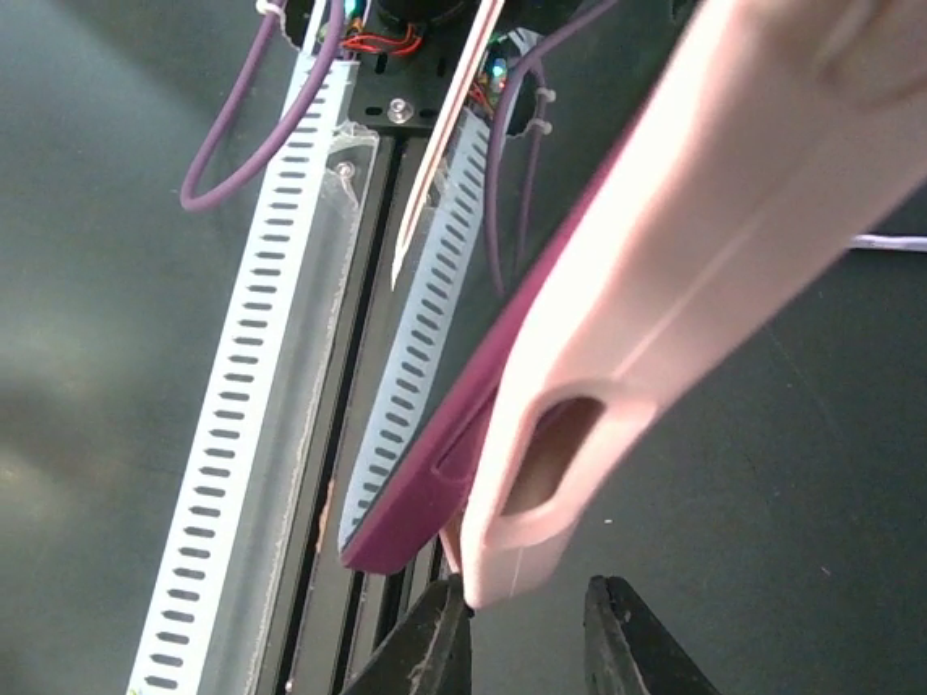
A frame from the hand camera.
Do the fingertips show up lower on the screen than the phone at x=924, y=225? Yes.
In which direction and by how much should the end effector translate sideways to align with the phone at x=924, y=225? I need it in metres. 0.207 m right.
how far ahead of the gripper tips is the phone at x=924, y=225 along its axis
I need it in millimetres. About 264 mm.
